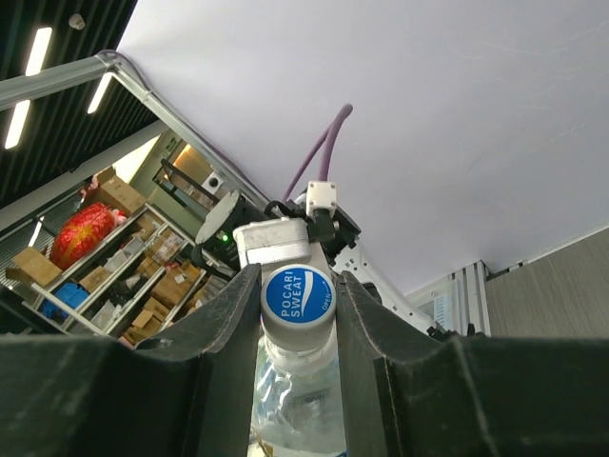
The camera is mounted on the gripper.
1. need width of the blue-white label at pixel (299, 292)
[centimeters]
About 2.4 cm.
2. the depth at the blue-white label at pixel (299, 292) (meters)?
About 0.137 m.
